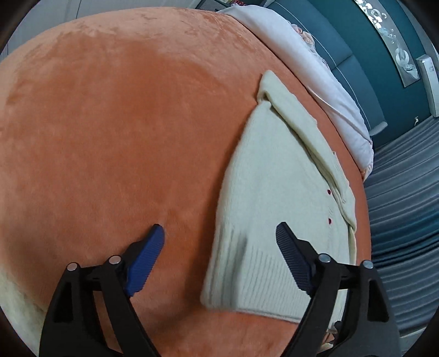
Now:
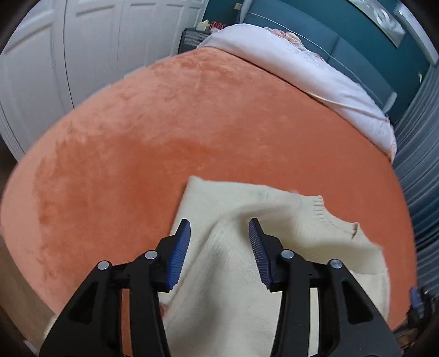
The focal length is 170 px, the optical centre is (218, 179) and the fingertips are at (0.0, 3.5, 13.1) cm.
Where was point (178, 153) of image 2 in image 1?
[192, 73]
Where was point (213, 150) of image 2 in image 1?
[225, 85]
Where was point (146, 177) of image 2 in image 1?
[153, 79]
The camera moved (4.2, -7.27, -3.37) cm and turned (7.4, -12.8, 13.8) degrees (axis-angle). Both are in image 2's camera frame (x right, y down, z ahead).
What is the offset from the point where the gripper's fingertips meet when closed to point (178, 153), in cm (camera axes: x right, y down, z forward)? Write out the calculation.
Match in image 1: (192, 73)
Lens distortion: too large to triangulate
Depth ≈ 26.0 cm
Right of the camera ≈ -6.3 cm
Down from the camera ≈ -4.1 cm
From the fingertips = (right, down, depth) − fingertips = (-6.3, -4.1, 26.0) − (0.0, 3.5, 13.1) = (-6.3, -7.6, 12.9) cm
Is that point where the fingertips would close? no
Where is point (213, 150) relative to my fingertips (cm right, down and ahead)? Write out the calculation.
Match in image 1: (225, 85)
Lens distortion: too large to triangulate
Depth ≈ 28.8 cm
Right of the camera ≈ -0.9 cm
Down from the camera ≈ -5.1 cm
From the fingertips = (right, down, depth) − fingertips = (-0.9, -5.1, 28.8) − (0.0, 3.5, 13.1) = (-0.9, -8.6, 15.7) cm
Is that point where the fingertips would close? no
